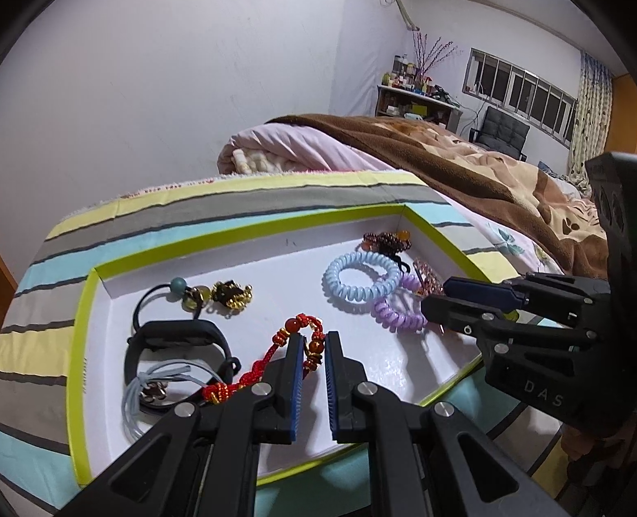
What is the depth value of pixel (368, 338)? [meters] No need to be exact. Roughly 0.15 m from the viewpoint.
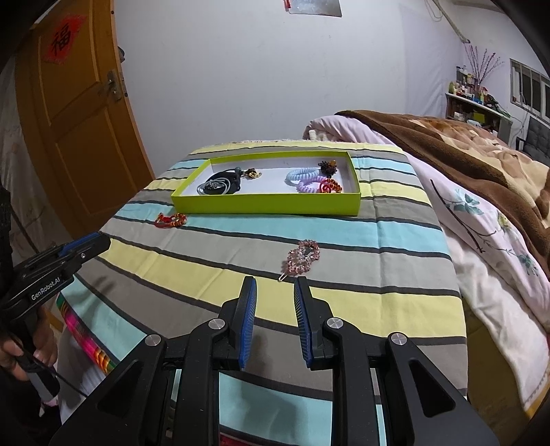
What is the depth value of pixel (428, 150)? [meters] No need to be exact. Roughly 0.50 m from the viewpoint.
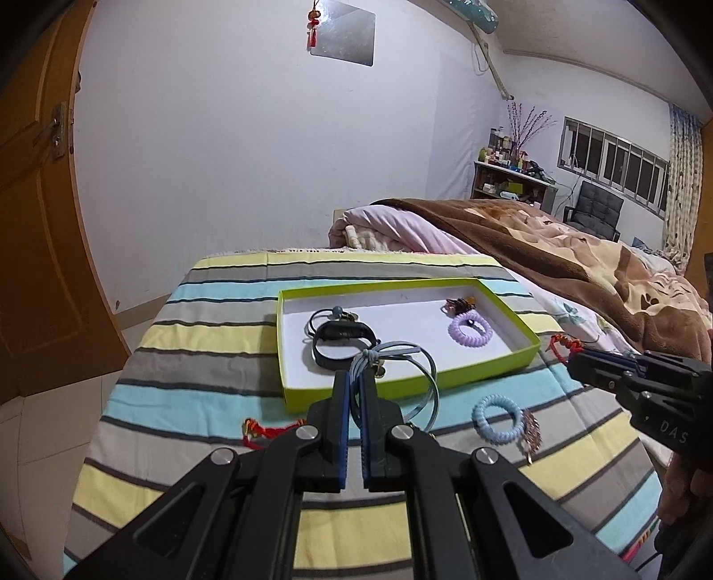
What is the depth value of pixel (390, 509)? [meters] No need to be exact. Roughly 0.15 m from the viewpoint.
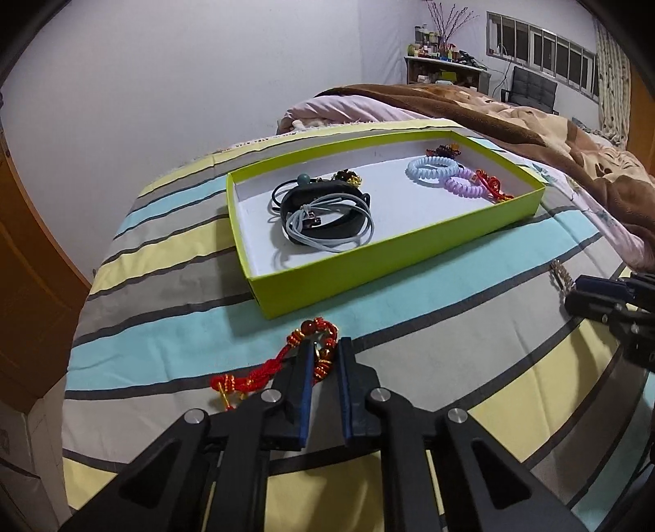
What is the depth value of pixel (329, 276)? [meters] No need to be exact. Roughly 0.13 m from the viewpoint.
